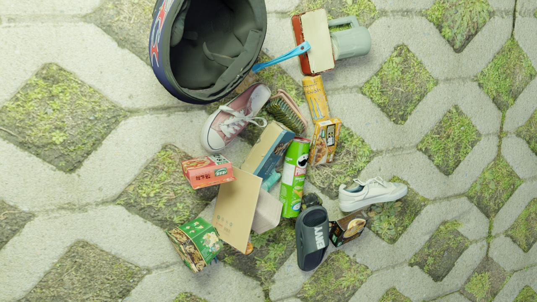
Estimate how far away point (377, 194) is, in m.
1.208
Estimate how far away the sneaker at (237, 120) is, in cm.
101.7
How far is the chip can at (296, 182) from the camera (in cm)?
113.3
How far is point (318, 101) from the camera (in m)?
1.084
